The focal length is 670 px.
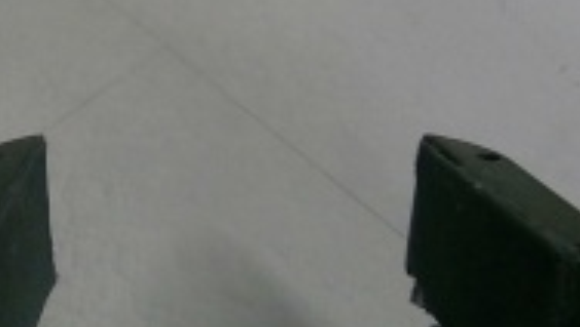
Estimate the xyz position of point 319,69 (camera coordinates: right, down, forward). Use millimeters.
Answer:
(7, -24, 171)

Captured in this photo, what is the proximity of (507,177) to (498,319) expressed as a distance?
18mm

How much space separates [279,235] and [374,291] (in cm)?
2.2

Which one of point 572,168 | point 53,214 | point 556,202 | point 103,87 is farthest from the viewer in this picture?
point 572,168

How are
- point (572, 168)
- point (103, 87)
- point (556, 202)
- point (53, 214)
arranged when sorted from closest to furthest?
point (556, 202) < point (53, 214) < point (103, 87) < point (572, 168)

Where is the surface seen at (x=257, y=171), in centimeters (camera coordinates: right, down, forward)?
(-0.8, 0.2, 15.0)

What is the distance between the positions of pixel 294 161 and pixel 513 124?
58 millimetres

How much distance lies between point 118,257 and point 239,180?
0.032 metres

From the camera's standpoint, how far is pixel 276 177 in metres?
0.151

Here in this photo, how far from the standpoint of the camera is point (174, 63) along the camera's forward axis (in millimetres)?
161

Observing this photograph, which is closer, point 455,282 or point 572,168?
point 455,282

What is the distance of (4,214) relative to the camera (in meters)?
0.074

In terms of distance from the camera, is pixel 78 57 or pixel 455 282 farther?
pixel 78 57

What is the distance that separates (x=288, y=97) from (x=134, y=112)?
38 mm

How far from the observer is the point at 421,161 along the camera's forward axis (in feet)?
0.337

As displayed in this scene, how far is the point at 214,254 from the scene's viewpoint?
0.136m

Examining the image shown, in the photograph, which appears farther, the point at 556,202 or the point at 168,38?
the point at 168,38

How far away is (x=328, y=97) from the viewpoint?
0.167m

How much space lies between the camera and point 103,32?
161 millimetres

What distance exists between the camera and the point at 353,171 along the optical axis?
156mm

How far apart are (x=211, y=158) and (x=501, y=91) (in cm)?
8.0

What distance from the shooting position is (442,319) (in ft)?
0.322

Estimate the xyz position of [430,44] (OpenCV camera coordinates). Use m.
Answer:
(0.036, -0.031, 0.185)
